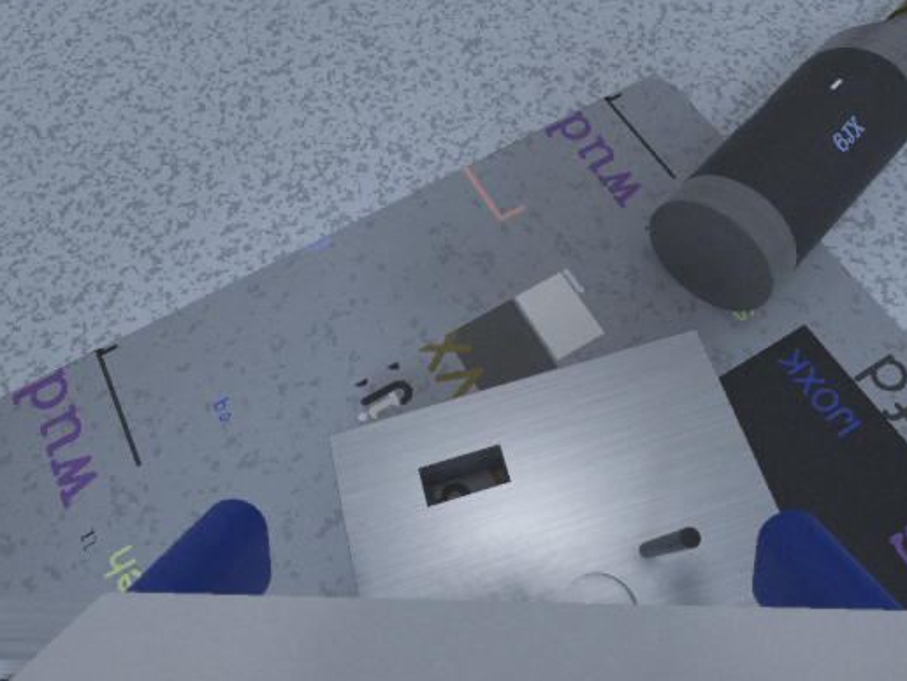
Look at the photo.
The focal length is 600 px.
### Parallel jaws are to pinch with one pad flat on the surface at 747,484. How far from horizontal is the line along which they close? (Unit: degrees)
90

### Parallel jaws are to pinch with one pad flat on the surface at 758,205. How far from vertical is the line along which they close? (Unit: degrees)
8

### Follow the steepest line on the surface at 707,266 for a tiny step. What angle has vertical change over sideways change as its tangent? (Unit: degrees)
90

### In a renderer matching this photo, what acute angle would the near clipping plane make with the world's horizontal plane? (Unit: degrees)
23

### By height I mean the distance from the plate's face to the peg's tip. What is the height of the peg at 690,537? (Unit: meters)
0.05

